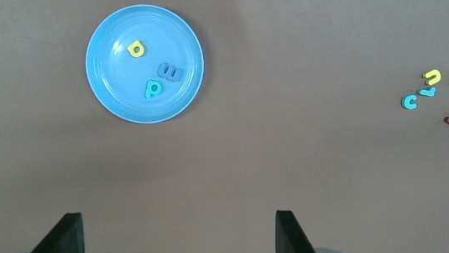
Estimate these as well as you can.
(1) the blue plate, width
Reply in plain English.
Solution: Somewhere near 19.6 cm.
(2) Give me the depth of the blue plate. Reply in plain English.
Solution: Its depth is about 56.1 cm.
